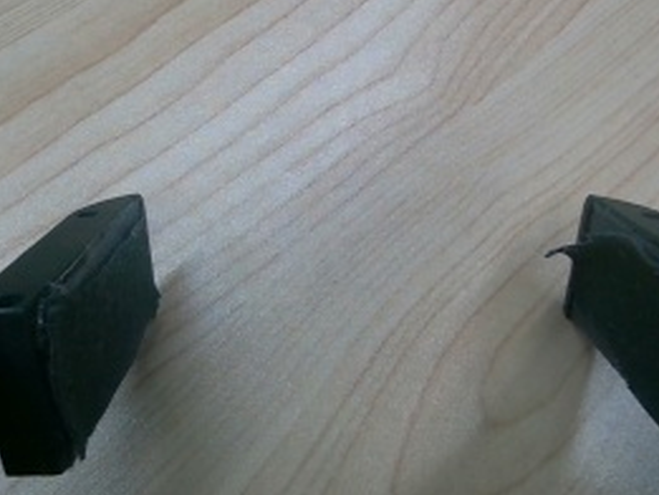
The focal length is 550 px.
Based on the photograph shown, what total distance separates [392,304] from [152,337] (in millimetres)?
45

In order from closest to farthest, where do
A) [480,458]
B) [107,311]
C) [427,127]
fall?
[107,311] → [480,458] → [427,127]

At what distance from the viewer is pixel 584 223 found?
90 millimetres

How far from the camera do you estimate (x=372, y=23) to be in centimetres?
13.4

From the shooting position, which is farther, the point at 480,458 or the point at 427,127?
the point at 427,127

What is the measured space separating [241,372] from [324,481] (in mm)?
23

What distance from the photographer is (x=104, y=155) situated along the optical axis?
0.117 meters

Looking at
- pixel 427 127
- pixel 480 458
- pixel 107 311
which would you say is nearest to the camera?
pixel 107 311

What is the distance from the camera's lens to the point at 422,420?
96 millimetres

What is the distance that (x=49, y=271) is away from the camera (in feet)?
0.214

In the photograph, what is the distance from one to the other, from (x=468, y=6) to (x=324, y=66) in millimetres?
41

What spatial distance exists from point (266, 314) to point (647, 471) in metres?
0.071

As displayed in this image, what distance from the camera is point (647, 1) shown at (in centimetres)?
13.9

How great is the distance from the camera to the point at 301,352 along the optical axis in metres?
0.101

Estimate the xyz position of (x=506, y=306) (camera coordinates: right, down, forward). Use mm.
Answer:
(34, 11, 105)

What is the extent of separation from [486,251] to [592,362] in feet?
0.092

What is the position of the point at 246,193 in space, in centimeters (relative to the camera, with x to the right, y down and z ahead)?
(-1.7, -1.1, 11.4)

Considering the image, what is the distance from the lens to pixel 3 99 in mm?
122

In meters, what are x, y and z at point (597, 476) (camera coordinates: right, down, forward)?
(0.045, 0.039, 0.093)

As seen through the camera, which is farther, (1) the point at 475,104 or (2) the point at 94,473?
(1) the point at 475,104

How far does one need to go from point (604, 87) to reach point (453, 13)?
0.040m

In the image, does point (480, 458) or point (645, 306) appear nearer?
point (645, 306)

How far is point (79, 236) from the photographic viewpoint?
0.242ft
